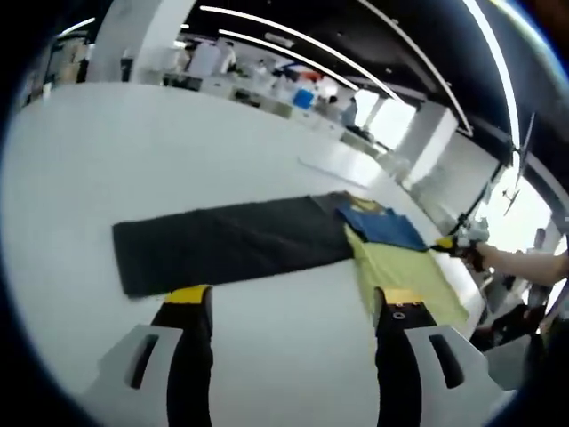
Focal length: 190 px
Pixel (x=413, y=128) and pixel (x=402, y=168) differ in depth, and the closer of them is pixel (x=402, y=168).
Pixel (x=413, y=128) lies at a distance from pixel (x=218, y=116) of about 15.3 ft.
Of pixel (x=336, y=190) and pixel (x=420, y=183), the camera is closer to pixel (x=336, y=190).
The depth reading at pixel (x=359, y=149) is 8.8 ft.
